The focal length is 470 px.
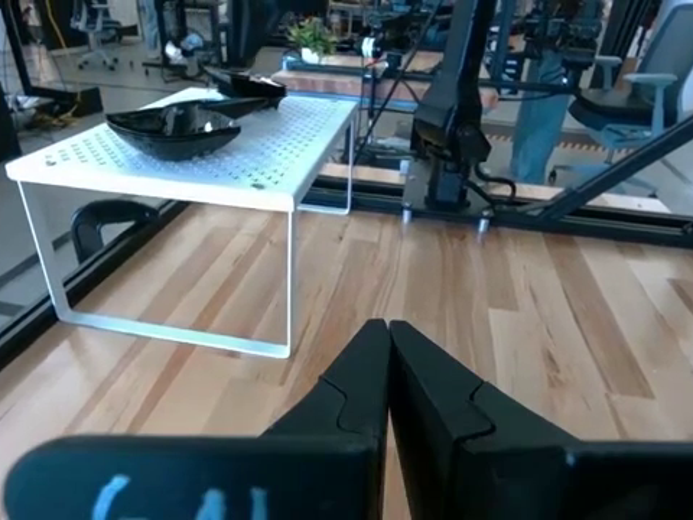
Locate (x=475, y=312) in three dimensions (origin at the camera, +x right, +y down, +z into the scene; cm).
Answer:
(13.4, 5.5, 48.2)

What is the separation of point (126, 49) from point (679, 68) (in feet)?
17.325

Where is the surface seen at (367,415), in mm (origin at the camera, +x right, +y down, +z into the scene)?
(3, 21, 62)

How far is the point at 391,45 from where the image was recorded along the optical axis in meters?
1.555

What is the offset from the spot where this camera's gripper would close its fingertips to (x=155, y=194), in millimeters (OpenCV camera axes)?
(-155, -69, 244)

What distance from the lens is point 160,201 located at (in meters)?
0.649

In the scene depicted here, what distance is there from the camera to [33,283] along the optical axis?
6.503 ft

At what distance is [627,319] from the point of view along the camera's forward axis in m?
0.481

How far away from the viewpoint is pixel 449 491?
0.062m

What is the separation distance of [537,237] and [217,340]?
1.448 feet

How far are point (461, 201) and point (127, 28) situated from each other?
5.771 meters

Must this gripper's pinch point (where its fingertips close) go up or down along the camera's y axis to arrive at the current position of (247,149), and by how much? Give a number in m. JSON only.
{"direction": "up", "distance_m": 0.119}

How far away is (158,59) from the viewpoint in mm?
5149

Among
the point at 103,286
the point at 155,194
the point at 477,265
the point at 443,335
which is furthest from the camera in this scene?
the point at 477,265

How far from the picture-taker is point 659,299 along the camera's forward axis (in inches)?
20.25

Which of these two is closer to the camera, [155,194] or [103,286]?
[155,194]

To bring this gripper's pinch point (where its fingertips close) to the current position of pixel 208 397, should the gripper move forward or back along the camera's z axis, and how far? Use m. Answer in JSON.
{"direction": "forward", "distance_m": 0.262}

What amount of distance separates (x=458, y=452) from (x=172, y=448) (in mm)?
39

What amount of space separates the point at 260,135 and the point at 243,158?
69 mm

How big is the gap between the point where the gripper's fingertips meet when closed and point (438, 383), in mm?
37

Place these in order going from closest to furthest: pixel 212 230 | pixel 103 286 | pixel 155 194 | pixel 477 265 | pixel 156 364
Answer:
pixel 155 194, pixel 156 364, pixel 103 286, pixel 477 265, pixel 212 230

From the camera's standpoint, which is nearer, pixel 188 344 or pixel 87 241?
pixel 188 344

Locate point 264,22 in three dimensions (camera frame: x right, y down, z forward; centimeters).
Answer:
(-8.0, -23.5, 46.2)

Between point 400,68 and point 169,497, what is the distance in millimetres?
1731

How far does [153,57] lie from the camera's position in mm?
5189

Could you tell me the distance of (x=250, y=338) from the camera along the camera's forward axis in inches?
17.15

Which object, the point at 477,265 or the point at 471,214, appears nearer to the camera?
the point at 477,265
